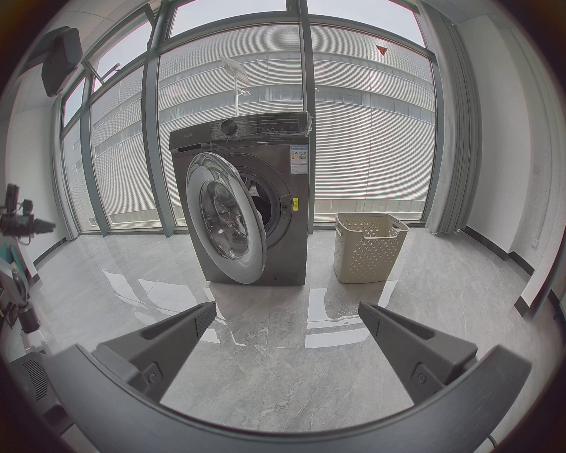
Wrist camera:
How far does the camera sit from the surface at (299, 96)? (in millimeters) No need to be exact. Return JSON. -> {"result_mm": 1028}
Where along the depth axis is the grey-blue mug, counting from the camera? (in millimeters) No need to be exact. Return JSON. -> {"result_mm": null}
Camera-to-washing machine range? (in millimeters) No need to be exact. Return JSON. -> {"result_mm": 694}
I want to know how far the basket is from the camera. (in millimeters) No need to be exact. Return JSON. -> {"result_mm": 703}
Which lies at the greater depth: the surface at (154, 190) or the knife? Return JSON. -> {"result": null}
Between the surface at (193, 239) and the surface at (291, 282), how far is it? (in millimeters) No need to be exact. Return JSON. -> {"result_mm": 565}
